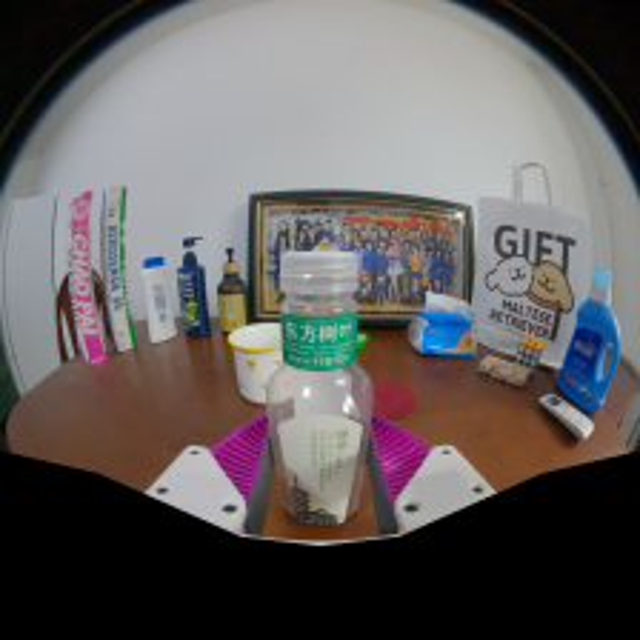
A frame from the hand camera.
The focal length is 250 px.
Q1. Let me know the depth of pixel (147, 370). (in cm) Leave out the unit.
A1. 37.8

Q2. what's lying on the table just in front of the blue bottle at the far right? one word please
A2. remote

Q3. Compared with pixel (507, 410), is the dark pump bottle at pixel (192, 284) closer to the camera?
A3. nope

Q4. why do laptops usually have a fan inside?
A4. the fan blows hot air out so the processor and other parts don't overheat.

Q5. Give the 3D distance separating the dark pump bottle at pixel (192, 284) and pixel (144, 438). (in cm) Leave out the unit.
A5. 37.2

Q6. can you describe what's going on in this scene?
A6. a gripper with purple ribbed fingers is positioned around a clear plastic bottle at a brown table. behind it are pump bottles, two long upright boxes, a cup, a tissue-like pack and some other household items. a framed group photo and a paper bag with cartoon dogs stand toward the back, against a plain pale wall.

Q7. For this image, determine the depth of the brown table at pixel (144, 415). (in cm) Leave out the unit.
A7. 26.1

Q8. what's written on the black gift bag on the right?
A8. the bag is actually white, and it says "gift" and "maltese retriever".

